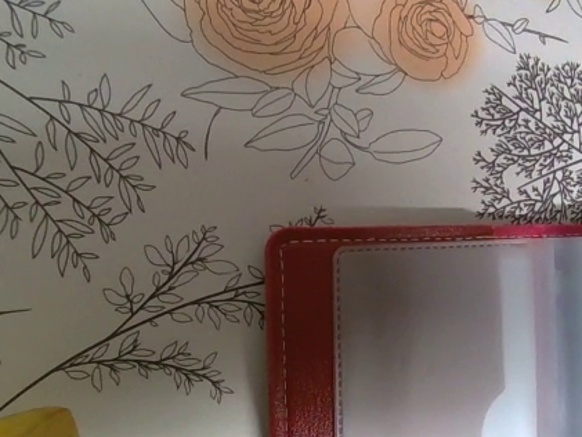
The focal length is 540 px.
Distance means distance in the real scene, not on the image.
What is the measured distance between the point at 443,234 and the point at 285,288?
0.135 ft

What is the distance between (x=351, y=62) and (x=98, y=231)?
70mm

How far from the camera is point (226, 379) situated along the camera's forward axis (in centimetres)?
12.1

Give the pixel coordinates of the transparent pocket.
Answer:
[537, 383]

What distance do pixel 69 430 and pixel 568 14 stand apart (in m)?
0.160

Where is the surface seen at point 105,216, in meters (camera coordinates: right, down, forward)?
(-0.039, 0.000, 0.116)

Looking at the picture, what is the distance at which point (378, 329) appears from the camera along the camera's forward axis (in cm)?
12.5

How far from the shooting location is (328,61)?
0.130 metres

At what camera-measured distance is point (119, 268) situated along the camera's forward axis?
116mm

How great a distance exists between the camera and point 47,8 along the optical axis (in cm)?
11.4

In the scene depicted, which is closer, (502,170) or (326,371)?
(326,371)

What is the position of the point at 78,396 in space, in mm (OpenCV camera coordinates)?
(-44, 37, 113)

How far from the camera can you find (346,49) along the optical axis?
131 millimetres

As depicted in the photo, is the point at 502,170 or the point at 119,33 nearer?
the point at 119,33

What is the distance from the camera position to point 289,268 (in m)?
0.119

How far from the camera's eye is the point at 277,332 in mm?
119
